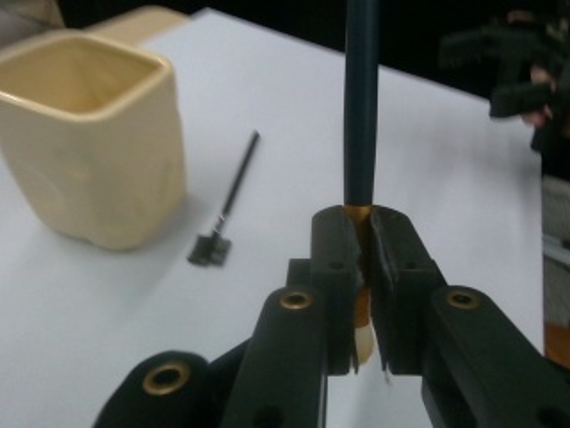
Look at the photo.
Seen from the camera, the white desk at x=442, y=152 lies at a depth of 0.41 metres.
Measured in 3D, the distance from the dark brush handle at x=360, y=107 to the small black brush at x=228, y=200 is 0.24 metres.
The camera is separated from the small black brush at x=228, y=200 by 0.32 metres.
